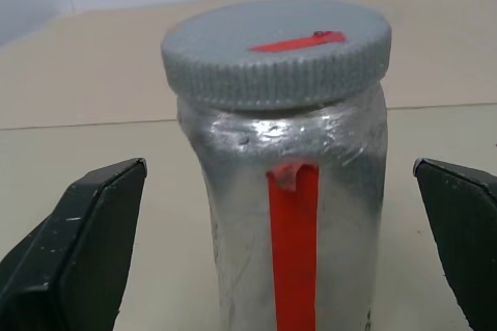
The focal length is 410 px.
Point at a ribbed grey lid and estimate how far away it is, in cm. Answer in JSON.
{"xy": [214, 69], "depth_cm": 6.8}
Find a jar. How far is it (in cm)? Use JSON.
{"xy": [274, 80], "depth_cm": 6.6}
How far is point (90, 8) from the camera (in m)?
0.666
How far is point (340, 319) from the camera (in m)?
0.103
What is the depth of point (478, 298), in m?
0.075
